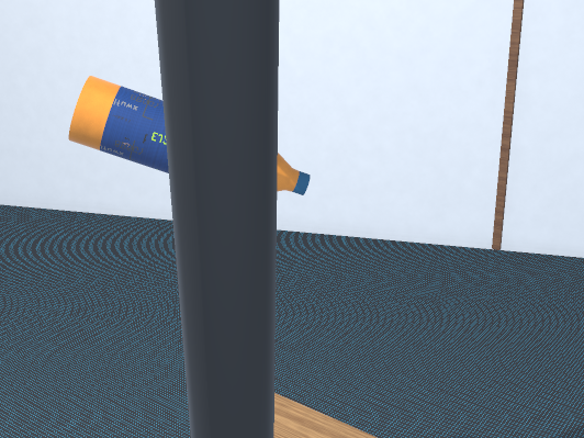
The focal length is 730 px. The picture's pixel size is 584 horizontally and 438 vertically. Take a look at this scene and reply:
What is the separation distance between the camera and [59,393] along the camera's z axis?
2.047 m

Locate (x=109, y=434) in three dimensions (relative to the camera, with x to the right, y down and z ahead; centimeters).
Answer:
(-46.9, 55.2, 187.4)

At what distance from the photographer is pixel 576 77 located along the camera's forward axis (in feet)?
8.652

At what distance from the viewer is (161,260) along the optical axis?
2893mm

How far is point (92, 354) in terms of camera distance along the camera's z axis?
224.1cm

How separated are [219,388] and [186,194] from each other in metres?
0.119

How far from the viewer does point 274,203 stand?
13.49 inches

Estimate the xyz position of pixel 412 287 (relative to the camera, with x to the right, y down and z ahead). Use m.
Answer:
(0.438, 0.248, 2.641)

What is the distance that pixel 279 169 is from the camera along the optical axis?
95.5 cm

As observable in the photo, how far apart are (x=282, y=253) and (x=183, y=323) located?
2.568 m

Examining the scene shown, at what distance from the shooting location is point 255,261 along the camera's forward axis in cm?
34.6

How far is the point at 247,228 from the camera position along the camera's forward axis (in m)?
0.332

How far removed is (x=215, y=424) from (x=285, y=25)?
8.562ft

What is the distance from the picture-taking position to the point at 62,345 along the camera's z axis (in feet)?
7.524

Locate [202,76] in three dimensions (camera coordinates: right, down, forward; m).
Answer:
(-0.036, -0.057, 0.288)

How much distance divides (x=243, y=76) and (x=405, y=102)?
8.603ft
